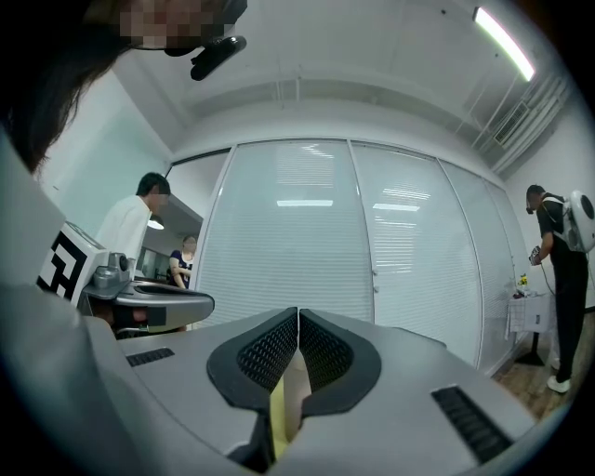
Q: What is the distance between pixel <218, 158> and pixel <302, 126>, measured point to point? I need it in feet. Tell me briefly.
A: 3.0 feet
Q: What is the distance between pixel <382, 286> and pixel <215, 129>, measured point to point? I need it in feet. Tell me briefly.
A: 7.5 feet
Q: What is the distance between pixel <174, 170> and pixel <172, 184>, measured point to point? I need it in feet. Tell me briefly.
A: 0.6 feet
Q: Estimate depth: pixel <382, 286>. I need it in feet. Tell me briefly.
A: Somewhere near 2.3 feet.
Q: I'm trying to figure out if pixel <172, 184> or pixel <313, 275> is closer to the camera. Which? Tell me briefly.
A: Pixel <313, 275>, by the look of it.
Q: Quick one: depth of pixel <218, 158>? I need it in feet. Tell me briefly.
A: Roughly 4.0 feet.
